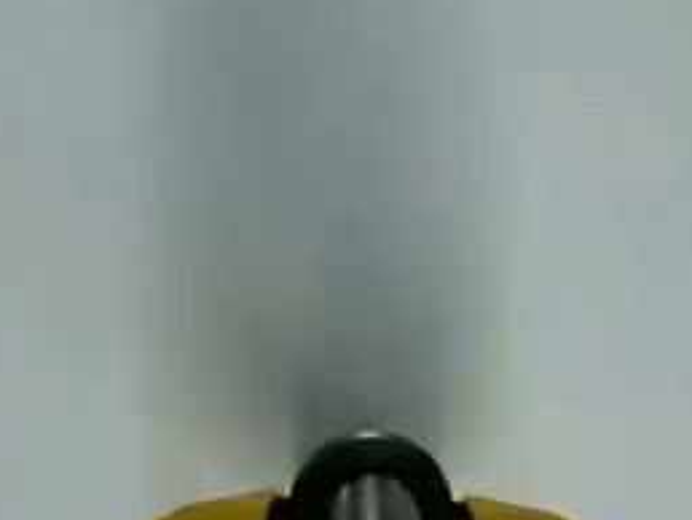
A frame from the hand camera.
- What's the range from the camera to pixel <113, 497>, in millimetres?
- 132 millimetres
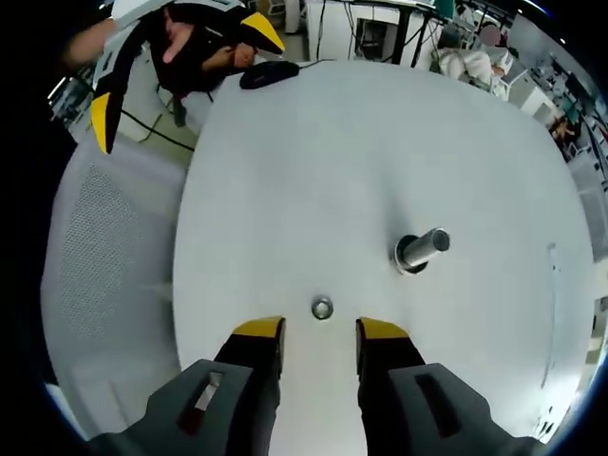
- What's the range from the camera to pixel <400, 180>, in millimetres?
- 198 millimetres
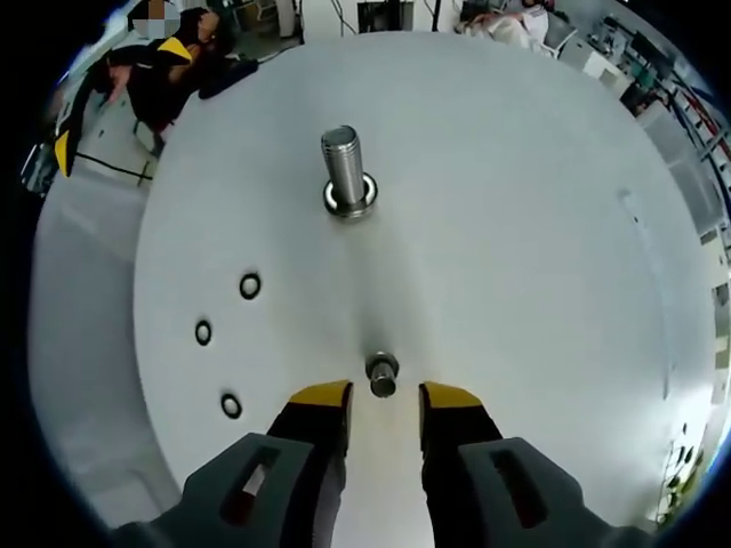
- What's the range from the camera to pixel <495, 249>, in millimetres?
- 152 millimetres
